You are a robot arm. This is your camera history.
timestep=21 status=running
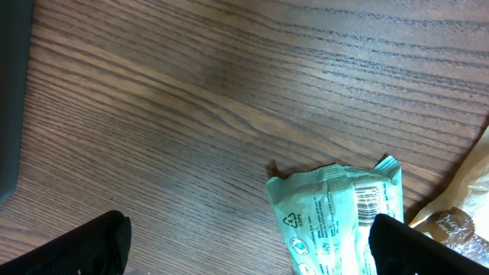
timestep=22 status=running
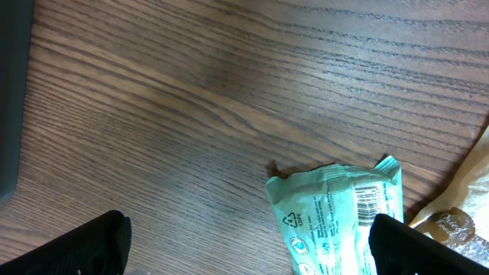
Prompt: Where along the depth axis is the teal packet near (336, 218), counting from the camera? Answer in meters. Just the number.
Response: 0.145

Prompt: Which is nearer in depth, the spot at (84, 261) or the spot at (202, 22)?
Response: spot at (84, 261)

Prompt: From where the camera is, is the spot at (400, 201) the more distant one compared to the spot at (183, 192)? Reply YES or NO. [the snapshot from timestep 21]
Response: NO.

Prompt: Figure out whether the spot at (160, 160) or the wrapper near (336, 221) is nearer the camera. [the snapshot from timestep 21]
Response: wrapper near (336, 221)

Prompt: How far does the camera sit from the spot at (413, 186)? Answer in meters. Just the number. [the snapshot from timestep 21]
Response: 0.158

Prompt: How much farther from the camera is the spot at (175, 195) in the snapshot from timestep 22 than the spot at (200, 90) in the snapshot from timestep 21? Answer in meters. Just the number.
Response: 0.024

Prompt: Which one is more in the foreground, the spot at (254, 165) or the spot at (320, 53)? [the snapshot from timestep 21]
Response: spot at (320, 53)

